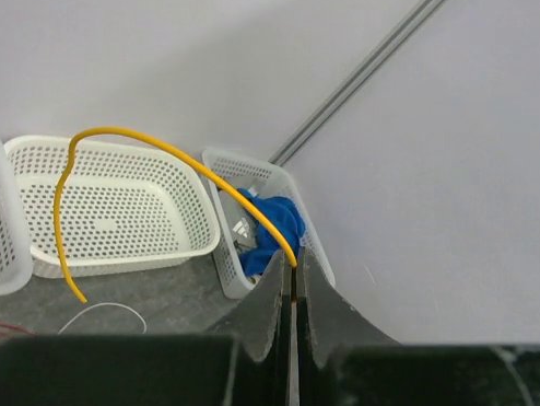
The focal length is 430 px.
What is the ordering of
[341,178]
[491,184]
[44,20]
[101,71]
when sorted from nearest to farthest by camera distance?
[44,20] < [101,71] < [491,184] < [341,178]

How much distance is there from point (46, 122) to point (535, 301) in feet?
2.819

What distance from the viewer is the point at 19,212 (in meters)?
0.590

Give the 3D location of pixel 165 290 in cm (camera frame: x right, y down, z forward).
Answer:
(-18.6, 15.7, 78.2)

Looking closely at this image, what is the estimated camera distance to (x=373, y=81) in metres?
0.924

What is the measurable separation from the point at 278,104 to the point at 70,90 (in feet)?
1.329

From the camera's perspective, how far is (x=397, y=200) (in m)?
0.879

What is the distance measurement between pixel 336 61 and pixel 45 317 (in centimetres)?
69.0

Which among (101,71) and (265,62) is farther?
(265,62)

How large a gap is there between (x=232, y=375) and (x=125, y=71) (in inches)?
28.16

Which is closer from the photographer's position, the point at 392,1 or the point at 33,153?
the point at 33,153

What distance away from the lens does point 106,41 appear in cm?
62.2

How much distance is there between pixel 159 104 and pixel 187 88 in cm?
5.8

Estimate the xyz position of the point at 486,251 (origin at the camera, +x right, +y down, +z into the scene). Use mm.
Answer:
(398, 88, 755)

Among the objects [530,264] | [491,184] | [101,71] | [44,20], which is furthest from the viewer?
[491,184]

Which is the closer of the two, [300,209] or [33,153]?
[33,153]

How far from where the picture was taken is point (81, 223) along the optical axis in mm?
754

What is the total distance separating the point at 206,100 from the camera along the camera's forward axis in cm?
81.1

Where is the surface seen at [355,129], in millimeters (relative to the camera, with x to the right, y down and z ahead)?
(193, -164, 950)

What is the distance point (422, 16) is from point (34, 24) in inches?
26.83

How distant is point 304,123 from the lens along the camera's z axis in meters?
1.013

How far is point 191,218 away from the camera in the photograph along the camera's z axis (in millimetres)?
876

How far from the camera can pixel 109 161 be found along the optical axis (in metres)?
0.812
